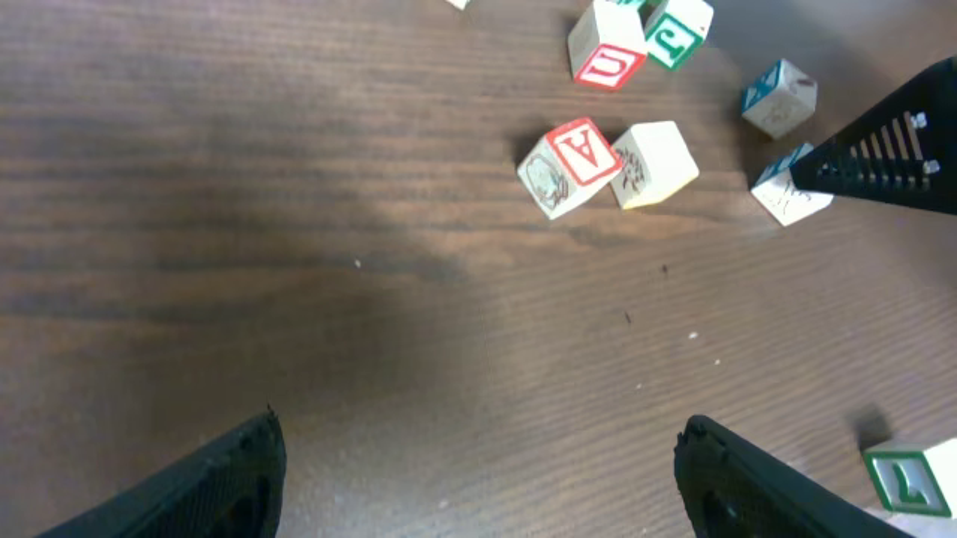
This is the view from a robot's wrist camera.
- To make space for a caption beside the squared-up cube at 570,166, away from the pale cube at 788,202, should the image be padded on the right or left edge?
- Left.
- Taking leftward in the camera view as positive, is the sideways position of the pale cube at 788,202 minus that of the gripper negative or positive?
- Negative.
